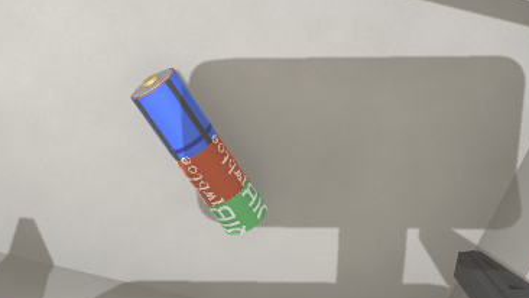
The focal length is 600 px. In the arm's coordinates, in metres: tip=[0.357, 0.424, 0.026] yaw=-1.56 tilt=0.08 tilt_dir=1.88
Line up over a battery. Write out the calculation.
Battery: at (200, 151)
Where the gripper would land: (188, 152)
Offset right in the image ≈ 0.003 m
Offset up in the image ≈ 0.001 m
Image right, in the arm's axes = (cos(yaw), sin(yaw)) = (cos(-1.56), sin(-1.56)) = (0.011, -1.000)
Image up, in the arm's axes = (-sin(yaw), cos(yaw)) = (1.000, 0.011)
Move = offset right * image right + offset up * image up = 0.003 * (0.011, -1.000) + 0.001 * (1.000, 0.011) = (0.001, -0.003) m
Goal = tip + move = (0.357, 0.424) + (0.001, -0.003) = (0.358, 0.421) m
Distance to move = sqrt(0.001^2 + (-0.003)^2) = 0.003 m
Lined up already (within 0.02 m)? 0.003 < 0.02, so yes
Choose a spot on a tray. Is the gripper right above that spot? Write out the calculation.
Tray: at (281, 47)
Where the gripper would land: (188, 152)
Offset right in the image ≈ 0.023 m
Offset up in the image ≈ 0.026 m
Image right, in the arm's axes = (cos(yaw), sin(yaw)) = (cos(-1.56), sin(-1.56)) = (0.011, -1.000)
Image up, in the arm's axes = (-sin(yaw), cos(yaw)) = (1.000, 0.011)
Move = offset right * image right + offset up * image up = 0.023 * (0.011, -1.000) + 0.026 * (1.000, 0.011) = (0.026, -0.023) m
Goal = tip + move = (0.357, 0.424) + (0.026, -0.023) = (0.383, 0.401) m
Distance to move = sqrt(0.026^2 + (-0.023)^2) = 0.035 m
Lined up (within 0.02 m)? 0.035 >= 0.02, so no
